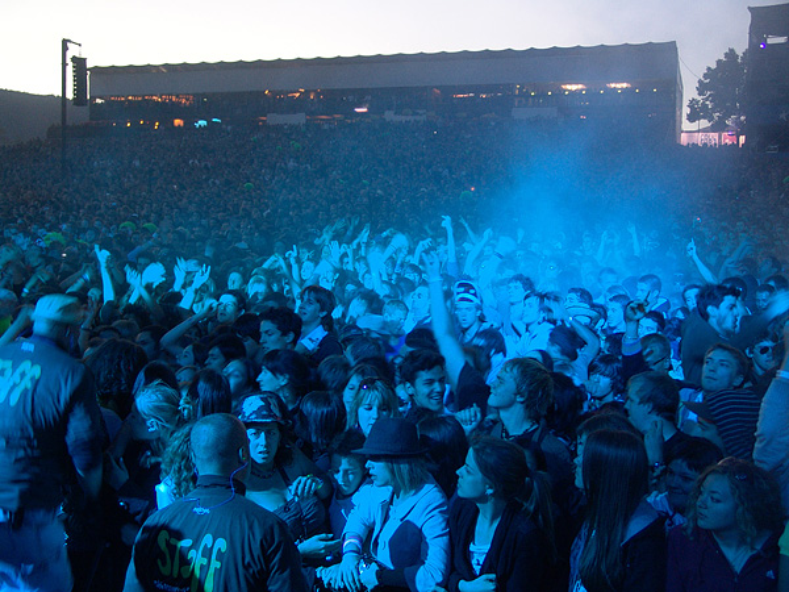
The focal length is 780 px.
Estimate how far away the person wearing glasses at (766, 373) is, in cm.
502.5
